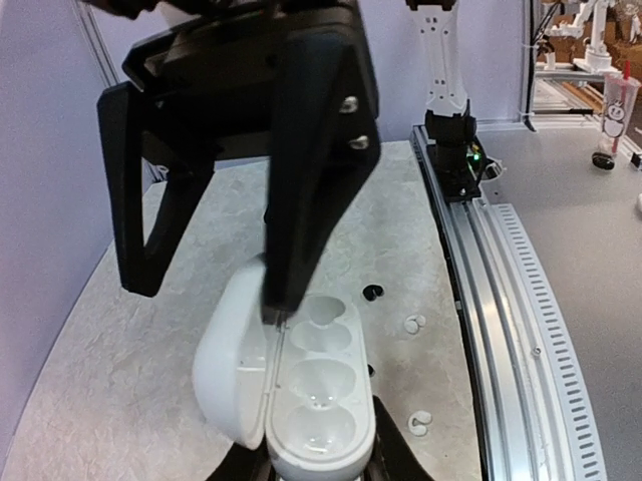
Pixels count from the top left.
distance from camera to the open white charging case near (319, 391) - 2.8 in
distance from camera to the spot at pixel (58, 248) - 22.4 in
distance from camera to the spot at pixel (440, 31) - 15.2 in
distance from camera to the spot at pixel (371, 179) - 26.0 in
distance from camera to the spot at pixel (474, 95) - 27.9 in
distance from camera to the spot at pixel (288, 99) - 3.3 in
